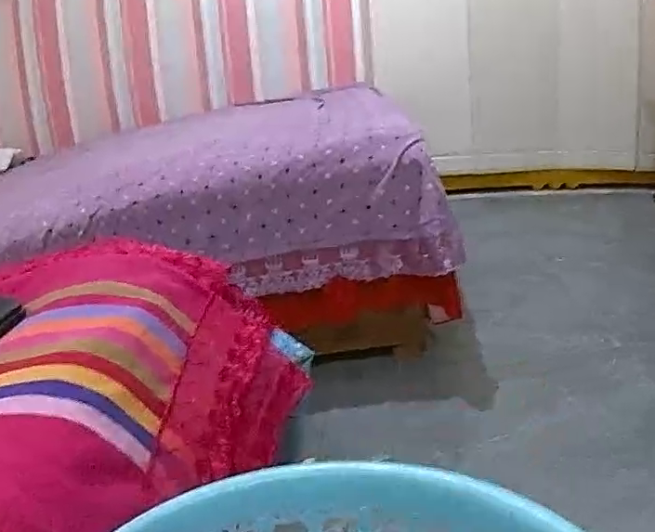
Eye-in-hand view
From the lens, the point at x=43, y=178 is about 6 feet away.
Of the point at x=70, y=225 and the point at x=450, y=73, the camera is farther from the point at x=450, y=73.
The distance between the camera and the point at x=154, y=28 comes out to 9 feet.
